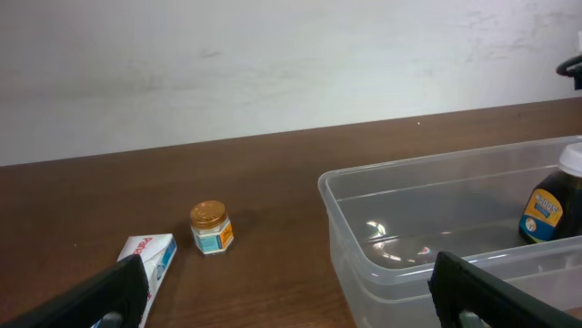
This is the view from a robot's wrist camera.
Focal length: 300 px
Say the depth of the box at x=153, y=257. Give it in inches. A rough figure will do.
11 inches.
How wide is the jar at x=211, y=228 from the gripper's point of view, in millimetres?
Just about 43 millimetres.
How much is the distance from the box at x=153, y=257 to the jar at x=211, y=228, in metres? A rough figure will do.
Close to 0.06 metres.
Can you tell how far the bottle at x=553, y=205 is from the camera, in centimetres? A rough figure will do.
Looks like 28 centimetres.
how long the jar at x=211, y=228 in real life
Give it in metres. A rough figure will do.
It measures roughly 0.06 metres.
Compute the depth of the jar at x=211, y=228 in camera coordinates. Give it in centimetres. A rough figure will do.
About 32 centimetres.
